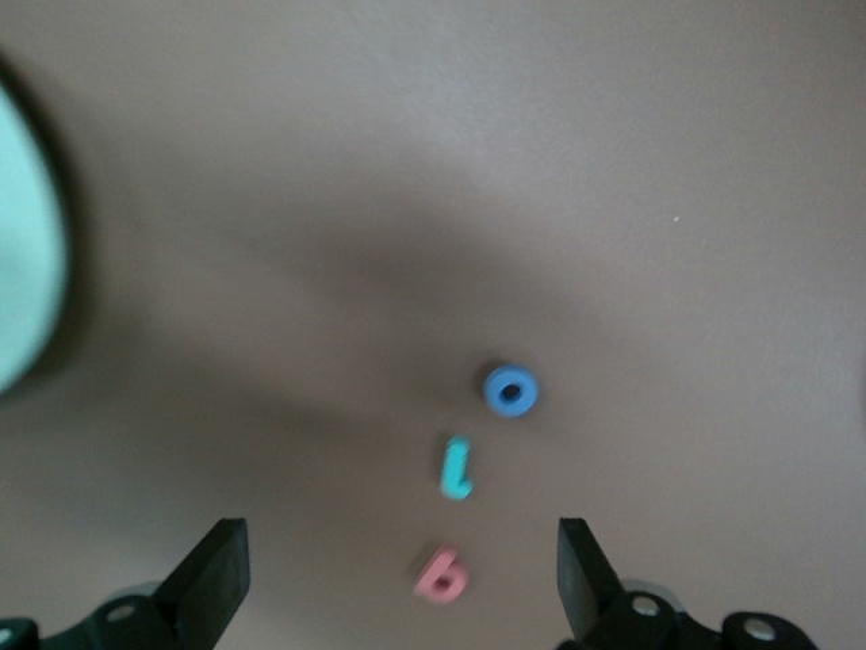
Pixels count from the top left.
Up or down, and how much, to bring the fingers in line with the pale mint-green plate at pixel (20,270) in the wrist camera picture? Answer in a sentence. Go 8 centimeters up.
Which direction and how far sideways to align the fingertips with the pale mint-green plate at pixel (20,270)? Reply in plain English. 17 centimeters to the left to line up with the pale mint-green plate at pixel (20,270).
After going 11 centimeters forward, am I still short of the pale mint-green plate at pixel (20,270)? Answer yes or no. no
